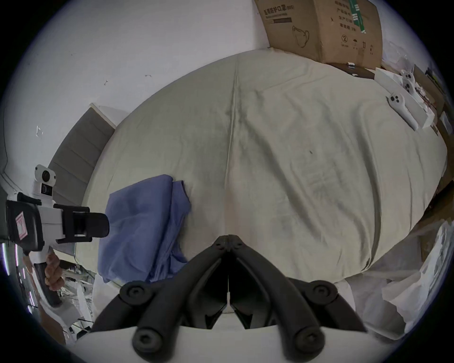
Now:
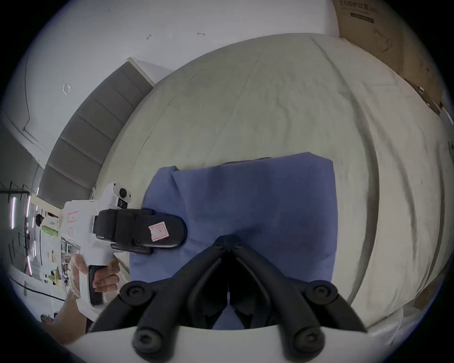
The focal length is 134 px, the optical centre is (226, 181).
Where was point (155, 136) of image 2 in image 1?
[115, 178]
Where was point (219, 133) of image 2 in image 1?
[147, 170]
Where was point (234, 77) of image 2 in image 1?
[163, 121]
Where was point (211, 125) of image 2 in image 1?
[144, 165]
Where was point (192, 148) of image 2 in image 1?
[134, 183]
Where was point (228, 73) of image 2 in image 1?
[160, 117]
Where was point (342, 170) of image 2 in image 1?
[206, 176]
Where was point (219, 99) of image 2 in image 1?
[150, 143]
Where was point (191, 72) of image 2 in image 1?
[140, 115]
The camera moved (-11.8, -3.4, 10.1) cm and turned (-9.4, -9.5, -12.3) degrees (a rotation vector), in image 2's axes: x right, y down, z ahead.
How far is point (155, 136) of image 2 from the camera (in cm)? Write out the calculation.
Same point in image 1: (115, 178)
Lens distortion: too large to triangulate
Depth by eye ≈ 30.8 cm
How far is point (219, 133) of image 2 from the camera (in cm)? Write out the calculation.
Same point in image 1: (147, 170)
Lens distortion: too large to triangulate
Depth by eye ≈ 20.9 cm
